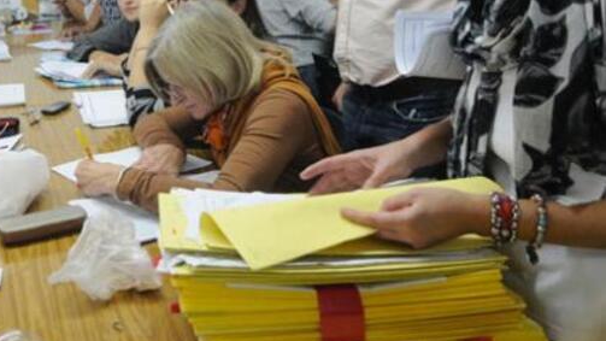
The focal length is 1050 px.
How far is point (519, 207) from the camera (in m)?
1.205
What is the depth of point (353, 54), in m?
2.198
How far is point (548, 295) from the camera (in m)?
1.254
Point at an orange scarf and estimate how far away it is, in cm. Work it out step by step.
Position in the image: (241, 107)
Edges: (204, 129), (313, 98)
Size in the image = √((313 - 204)² + (129 - 98)²) = 113 px
True size ≈ 20.7 cm
Depth = focal length · true size / size in the image = 1050 · 20.7 / 113 = 192.3 cm
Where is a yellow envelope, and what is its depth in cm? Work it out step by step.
Position in the image: (310, 221)
Edges: (213, 242), (493, 182)
Size in the image = √((493 - 213)² + (242 - 182)²) = 286 px
True size ≈ 32.9 cm
Depth = focal length · true size / size in the image = 1050 · 32.9 / 286 = 120.8 cm
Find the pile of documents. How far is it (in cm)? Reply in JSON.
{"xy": [345, 301], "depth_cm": 118.3}
